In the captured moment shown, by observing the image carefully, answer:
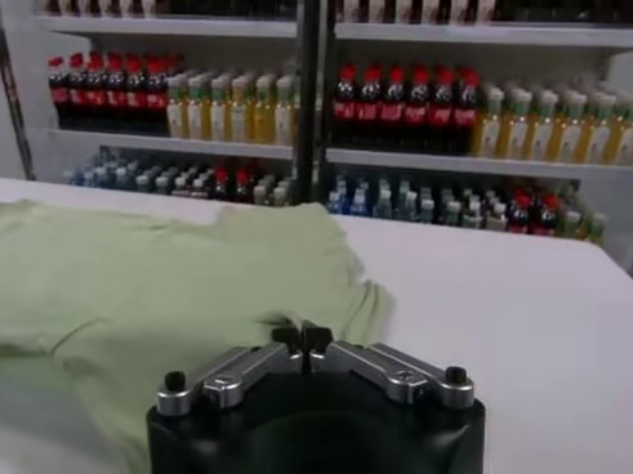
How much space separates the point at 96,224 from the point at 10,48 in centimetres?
113.7

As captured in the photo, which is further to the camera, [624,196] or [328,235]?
[624,196]

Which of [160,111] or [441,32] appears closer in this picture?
[441,32]

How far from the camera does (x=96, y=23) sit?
4.222ft

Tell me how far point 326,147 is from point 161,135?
1.827 ft

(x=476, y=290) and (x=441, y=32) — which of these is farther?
(x=441, y=32)

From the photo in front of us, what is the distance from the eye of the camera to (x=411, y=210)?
137.0 centimetres

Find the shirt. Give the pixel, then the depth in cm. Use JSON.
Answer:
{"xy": [106, 277], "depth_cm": 44.6}

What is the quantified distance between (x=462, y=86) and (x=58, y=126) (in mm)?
1353

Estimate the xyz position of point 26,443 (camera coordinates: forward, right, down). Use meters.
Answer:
(0.273, -0.196, 0.140)

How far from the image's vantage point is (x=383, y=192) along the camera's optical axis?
138.3cm

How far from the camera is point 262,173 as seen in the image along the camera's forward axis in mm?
1559

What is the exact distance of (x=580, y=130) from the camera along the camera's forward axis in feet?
4.07

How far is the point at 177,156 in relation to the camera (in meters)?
1.66

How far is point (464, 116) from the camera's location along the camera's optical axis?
50.05 inches

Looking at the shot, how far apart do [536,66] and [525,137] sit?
0.39 m

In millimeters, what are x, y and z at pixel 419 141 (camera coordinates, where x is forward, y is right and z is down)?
(1327, 312, -292)

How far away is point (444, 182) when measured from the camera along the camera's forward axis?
1.55 meters
